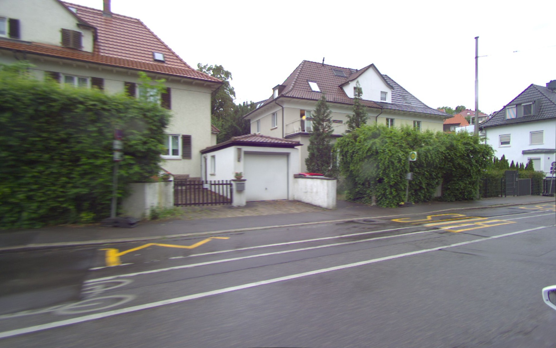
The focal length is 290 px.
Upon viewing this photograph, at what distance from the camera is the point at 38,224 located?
7168 mm

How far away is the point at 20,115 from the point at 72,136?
1053mm

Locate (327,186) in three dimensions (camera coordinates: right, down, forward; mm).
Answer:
(2017, 437, 12248)

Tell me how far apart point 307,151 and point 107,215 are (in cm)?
1470

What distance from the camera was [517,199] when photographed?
17613 mm

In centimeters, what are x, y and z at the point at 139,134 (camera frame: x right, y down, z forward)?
(-397, -111, 806)

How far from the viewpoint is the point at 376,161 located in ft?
42.7

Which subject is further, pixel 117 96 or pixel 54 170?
pixel 117 96

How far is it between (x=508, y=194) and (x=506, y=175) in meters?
1.37

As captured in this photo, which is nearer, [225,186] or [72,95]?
[72,95]

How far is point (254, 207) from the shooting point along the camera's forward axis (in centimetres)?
1145

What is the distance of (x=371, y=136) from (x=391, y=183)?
2.36m

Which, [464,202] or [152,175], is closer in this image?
[152,175]

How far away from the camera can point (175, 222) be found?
27.2ft

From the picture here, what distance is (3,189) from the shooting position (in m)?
6.80

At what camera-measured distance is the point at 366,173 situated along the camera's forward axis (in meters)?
13.8

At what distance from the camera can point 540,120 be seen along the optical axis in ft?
101

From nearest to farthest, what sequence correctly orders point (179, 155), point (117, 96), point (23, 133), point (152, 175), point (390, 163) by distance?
point (23, 133) < point (117, 96) < point (152, 175) < point (390, 163) < point (179, 155)

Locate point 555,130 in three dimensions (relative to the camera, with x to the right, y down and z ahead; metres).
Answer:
(28.69, -4.60, 29.68)

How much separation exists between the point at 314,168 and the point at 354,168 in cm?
431

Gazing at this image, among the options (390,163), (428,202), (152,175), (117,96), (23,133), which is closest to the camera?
(23,133)

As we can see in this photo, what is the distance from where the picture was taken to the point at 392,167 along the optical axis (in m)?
13.2

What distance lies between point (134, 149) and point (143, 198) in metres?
1.48
